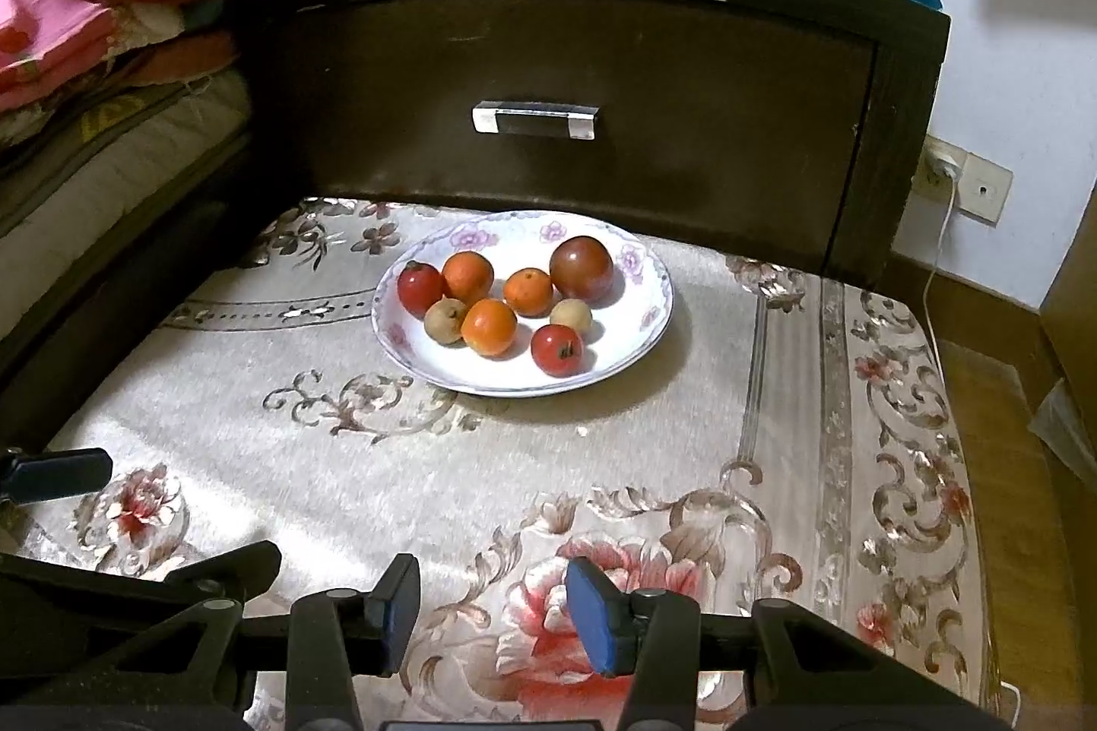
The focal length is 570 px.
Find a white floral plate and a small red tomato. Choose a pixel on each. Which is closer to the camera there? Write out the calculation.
White floral plate: pixel (632, 316), depth ≈ 33.2 cm
Small red tomato: pixel (556, 347), depth ≈ 29.9 cm
Compare the depths: 29.9 < 33.2
Closer: small red tomato
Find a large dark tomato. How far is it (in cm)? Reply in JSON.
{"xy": [581, 268], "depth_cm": 33.1}
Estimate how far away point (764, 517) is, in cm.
25.0
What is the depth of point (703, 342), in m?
0.33
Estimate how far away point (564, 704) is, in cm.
20.7
